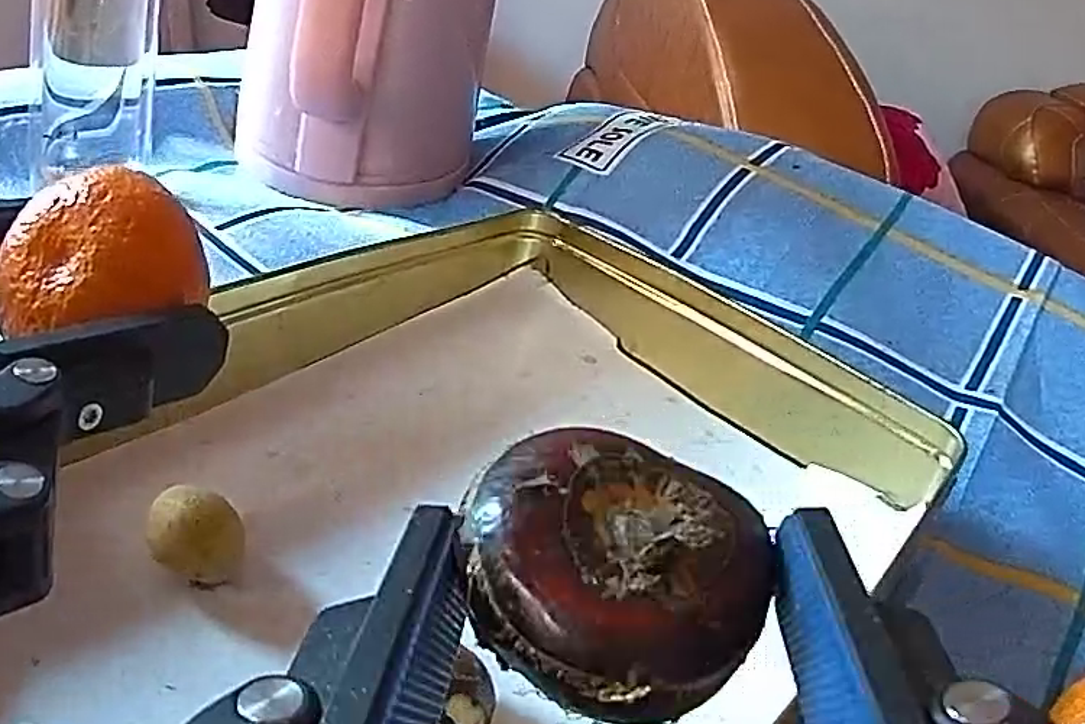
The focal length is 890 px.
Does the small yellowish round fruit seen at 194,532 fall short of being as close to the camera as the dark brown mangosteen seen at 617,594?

yes

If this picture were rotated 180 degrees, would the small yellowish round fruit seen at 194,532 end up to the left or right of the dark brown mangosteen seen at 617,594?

right

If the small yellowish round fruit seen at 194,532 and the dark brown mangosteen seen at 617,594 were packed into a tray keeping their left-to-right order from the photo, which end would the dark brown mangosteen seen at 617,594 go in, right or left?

right

